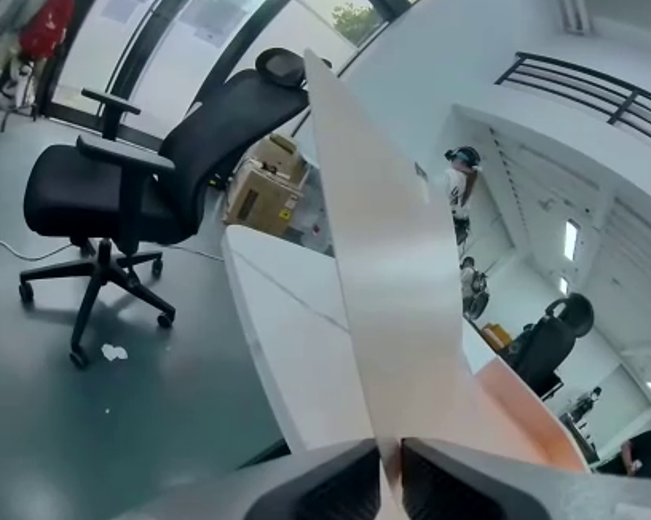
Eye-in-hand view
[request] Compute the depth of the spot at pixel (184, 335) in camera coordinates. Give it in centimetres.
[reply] 93.2 centimetres
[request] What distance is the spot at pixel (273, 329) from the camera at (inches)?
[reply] 7.0 inches
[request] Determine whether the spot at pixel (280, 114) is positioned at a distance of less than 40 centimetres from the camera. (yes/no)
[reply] No
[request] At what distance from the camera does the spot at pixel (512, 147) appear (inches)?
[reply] 101.3 inches
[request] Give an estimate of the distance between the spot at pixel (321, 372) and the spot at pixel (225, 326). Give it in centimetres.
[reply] 105.0 centimetres
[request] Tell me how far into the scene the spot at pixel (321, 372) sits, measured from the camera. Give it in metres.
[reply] 0.164 metres
